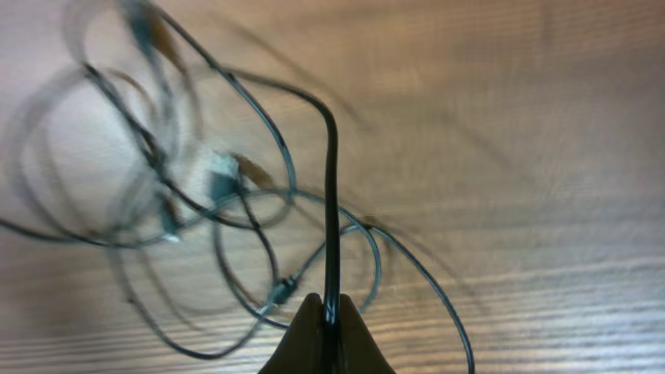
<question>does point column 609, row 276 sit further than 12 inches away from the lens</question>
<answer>no</answer>
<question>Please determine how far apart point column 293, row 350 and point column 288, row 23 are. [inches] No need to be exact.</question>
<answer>8 inches</answer>
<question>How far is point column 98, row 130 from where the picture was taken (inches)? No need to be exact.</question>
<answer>9 inches</answer>
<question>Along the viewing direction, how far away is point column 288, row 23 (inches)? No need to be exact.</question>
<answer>8 inches</answer>
